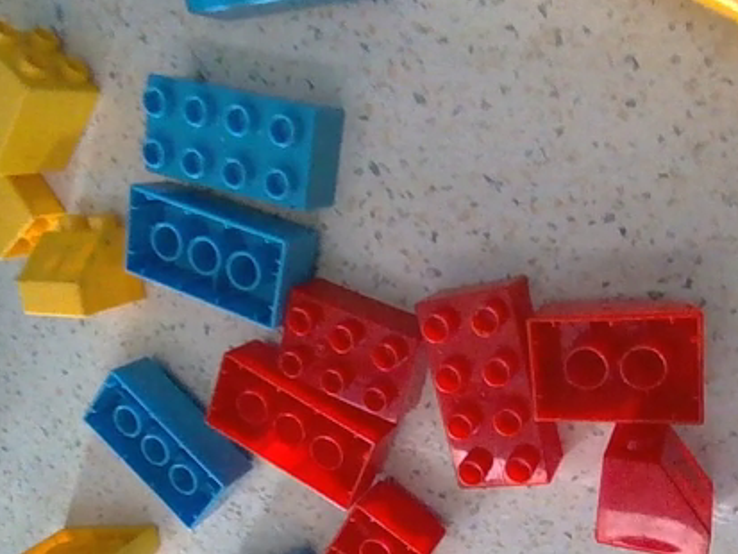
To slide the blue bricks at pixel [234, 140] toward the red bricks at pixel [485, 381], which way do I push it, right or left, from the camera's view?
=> Right
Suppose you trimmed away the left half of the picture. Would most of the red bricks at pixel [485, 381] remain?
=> Yes
